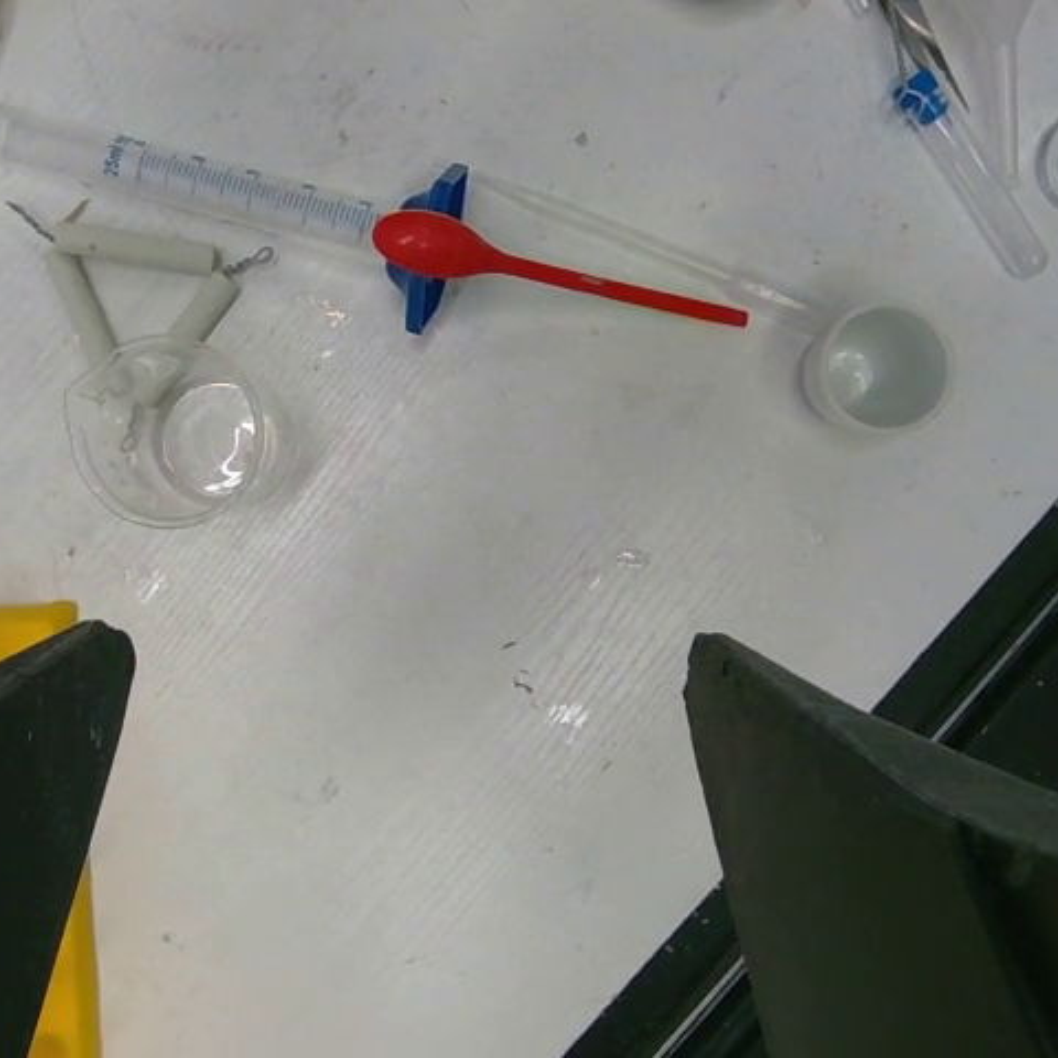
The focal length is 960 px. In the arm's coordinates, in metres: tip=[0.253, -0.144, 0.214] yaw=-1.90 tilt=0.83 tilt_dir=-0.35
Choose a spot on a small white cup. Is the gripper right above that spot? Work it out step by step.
Small white cup: pixel (878, 369)
Where the gripper would land: (418, 554)
Error right in the image ≈ 0.169 m
Error up in the image ≈ 0.069 m
Image right, in the arm's axes = (cos(yaw), sin(yaw)) = (cos(-1.90), sin(-1.90)) = (-0.323, -0.946)
Image up, in the arm's axes = (-sin(yaw), cos(yaw)) = (0.946, -0.323)
Move = error right × image right + error up × image up = 0.169 × (-0.323, -0.946) + 0.069 × (0.946, -0.323) = (0.011, -0.182) m
New position = tip + move = (0.253, -0.144) + (0.011, -0.182) = (0.264, -0.326) m
Length of the move = √(0.011² + (-0.182)²) = 0.182 m
Lined up (within 0.02 m)? 0.182 ≥ 0.02, so no
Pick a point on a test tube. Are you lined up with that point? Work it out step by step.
Test tube: pixel (988, 203)
Where the gripper would land: (418, 554)
Error right in the image ≈ 0.209 m
Error up in the image ≈ 0.131 m
Image right, in the arm's axes = (cos(yaw), sin(yaw)) = (cos(-1.90), sin(-1.90)) = (-0.323, -0.946)
Image up, in the arm's axes = (-sin(yaw), cos(yaw)) = (0.946, -0.323)
Move = error right × image right + error up × image up = 0.209 × (-0.323, -0.946) + 0.131 × (0.946, -0.323) = (0.056, -0.240) m
New position = tip + move = (0.253, -0.144) + (0.056, -0.240) = (0.309, -0.384) m
Length of the move = √(0.056² + (-0.240)²) = 0.246 m
Lined up (within 0.02 m)? 0.246 ≥ 0.02, so no
